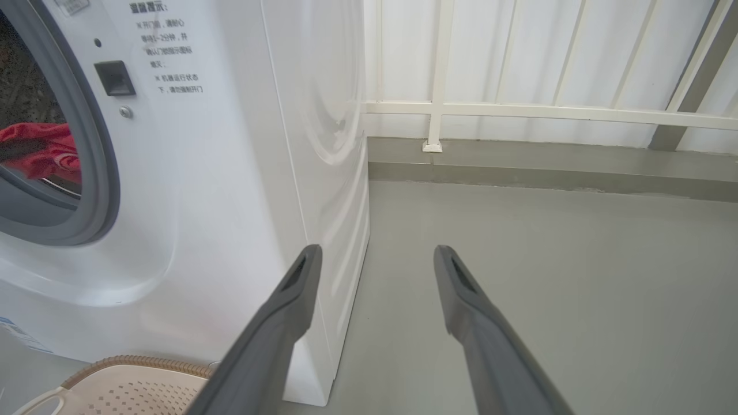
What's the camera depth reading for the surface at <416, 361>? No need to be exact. 0.51m
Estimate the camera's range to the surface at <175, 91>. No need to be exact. 0.17m
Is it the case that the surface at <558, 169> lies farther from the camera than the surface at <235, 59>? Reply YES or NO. YES
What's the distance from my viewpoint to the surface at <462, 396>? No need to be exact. 0.46m
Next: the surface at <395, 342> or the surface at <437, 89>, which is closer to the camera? the surface at <395, 342>
